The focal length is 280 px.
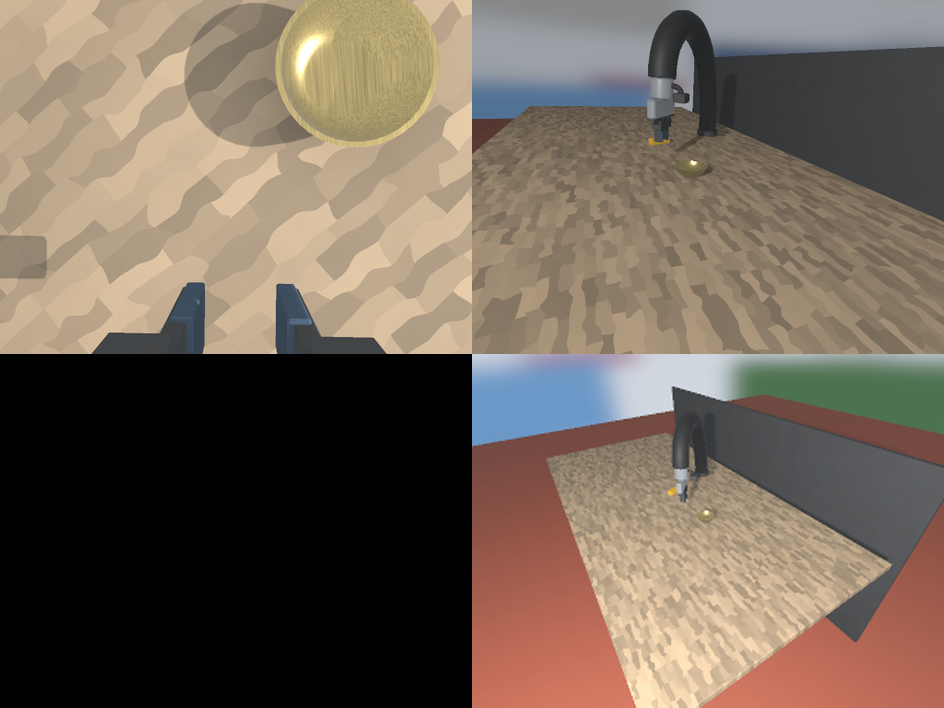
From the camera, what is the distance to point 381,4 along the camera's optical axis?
0.149 meters

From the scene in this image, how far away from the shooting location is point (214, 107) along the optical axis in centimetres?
17.1

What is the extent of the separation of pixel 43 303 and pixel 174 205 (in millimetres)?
103

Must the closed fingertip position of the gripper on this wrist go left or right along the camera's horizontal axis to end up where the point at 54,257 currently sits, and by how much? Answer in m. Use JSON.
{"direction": "left", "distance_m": 0.116}

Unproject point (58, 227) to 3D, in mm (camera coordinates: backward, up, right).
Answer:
(-174, -32, -112)

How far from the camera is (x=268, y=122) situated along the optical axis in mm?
171

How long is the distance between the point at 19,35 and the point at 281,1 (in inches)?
6.39

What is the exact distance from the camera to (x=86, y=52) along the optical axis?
171mm

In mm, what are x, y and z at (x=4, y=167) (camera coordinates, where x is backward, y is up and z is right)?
(-174, 6, -145)

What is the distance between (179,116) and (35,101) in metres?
0.090

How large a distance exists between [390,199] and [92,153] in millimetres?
187

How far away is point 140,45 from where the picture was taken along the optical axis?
0.560 ft

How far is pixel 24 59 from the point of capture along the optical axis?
6.76 inches

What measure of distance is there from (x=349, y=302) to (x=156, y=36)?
20.3 cm

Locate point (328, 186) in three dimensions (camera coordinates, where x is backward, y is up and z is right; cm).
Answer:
(-17.2, -0.6, 5.7)

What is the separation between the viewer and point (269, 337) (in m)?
0.175

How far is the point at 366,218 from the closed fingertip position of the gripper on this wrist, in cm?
10.5

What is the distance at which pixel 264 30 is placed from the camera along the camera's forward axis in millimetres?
170

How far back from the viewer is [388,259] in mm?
173

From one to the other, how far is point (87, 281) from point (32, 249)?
40mm

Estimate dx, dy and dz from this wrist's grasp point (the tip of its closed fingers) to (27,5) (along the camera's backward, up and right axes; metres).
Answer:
(-0.062, 0.159, -0.130)
